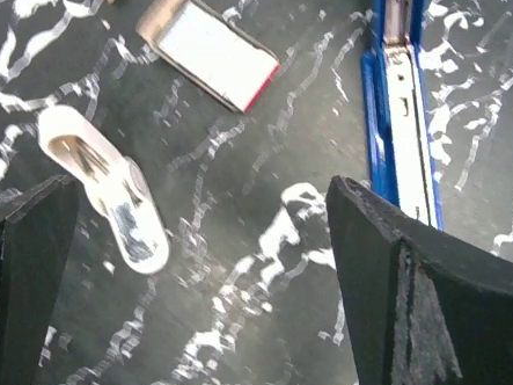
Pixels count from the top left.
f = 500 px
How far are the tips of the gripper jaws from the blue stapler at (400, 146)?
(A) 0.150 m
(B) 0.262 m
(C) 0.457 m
(A) 0.150 m
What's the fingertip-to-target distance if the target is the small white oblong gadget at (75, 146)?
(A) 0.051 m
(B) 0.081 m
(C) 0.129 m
(C) 0.129 m
